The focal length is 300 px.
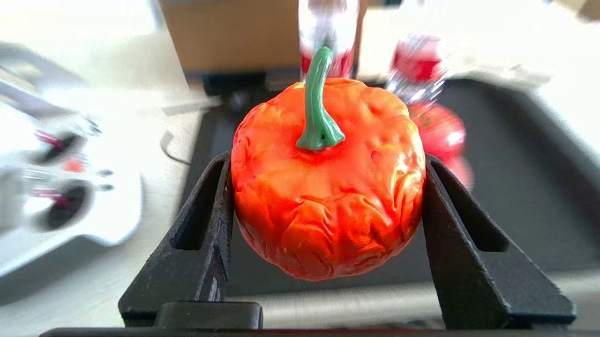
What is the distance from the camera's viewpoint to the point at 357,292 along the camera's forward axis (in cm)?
26.2

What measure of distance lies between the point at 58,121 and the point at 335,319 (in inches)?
18.21

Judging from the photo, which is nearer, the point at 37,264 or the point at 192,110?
the point at 37,264

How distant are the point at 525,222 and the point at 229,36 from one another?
444 mm

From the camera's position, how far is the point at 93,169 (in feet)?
1.050

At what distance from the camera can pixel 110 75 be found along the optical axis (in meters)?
0.557

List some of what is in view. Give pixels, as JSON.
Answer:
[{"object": "orange-red pepper", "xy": [328, 187]}]

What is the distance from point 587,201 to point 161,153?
1.655 feet

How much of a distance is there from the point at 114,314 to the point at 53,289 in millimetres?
71

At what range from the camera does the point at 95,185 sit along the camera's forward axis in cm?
30.5

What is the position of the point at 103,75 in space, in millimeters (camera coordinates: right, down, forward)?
(-361, -170, 556)

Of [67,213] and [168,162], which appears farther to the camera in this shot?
[168,162]

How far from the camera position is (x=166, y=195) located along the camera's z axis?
1.184 feet

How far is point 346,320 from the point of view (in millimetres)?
254

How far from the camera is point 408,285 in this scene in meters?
0.264

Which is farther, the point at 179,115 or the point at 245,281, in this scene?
the point at 179,115

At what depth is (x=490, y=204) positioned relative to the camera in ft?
1.045

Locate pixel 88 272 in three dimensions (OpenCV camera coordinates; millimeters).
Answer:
(-207, 104, 295)
